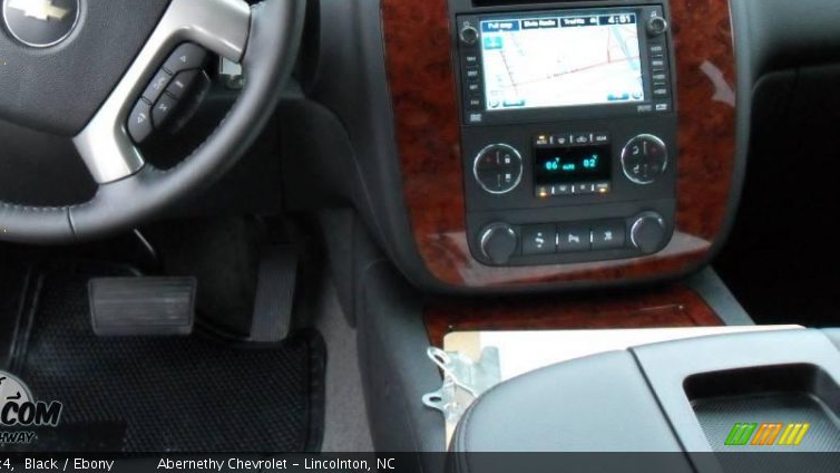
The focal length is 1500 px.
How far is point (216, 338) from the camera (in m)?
1.773
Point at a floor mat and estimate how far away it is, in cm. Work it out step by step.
Location: (163, 380)
Edges: (13, 349), (321, 416)
Size in pixels = √((321 - 13)² + (416 - 349)²) = 315 px
Real size ≈ 36.0 cm
Distance = focal length · real size / size in pixels = 1500 · 36.0 / 315 = 171.4 cm
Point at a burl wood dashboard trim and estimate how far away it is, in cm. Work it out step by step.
Location: (441, 134)
Edges: (398, 137), (732, 131)
Size in pixels = √((732 - 398)² + (137 - 131)²) = 334 px
Real size ≈ 31.9 cm
Distance = focal length · real size / size in pixels = 1500 · 31.9 / 334 = 143.3 cm
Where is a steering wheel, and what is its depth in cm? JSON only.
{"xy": [47, 7], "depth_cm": 124.1}
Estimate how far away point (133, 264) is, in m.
1.814
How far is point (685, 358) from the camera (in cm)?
112.7
